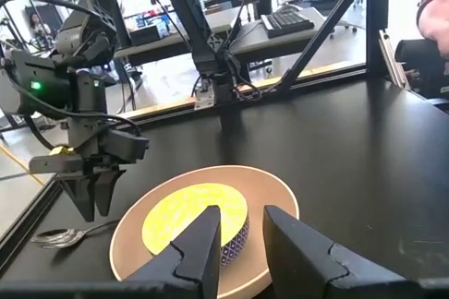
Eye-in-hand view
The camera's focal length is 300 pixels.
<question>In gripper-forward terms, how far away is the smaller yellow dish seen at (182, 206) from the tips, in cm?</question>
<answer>22.0 cm in the pointing direction.</answer>
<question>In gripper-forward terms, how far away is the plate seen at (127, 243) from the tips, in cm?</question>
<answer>20.0 cm in the pointing direction.</answer>
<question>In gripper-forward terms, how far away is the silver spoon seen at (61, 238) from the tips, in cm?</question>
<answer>28.5 cm in the pointing direction.</answer>
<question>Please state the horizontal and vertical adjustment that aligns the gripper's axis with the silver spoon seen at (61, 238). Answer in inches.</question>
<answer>It's 9.6 in left and 7.7 in down.</answer>
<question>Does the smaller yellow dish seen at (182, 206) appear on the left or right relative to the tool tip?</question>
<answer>I'm going with left.</answer>
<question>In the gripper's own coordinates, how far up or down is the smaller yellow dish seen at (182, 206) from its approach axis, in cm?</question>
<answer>It's 10.7 cm down.</answer>
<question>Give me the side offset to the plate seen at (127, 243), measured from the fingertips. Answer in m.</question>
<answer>Something like 0.115 m left.</answer>
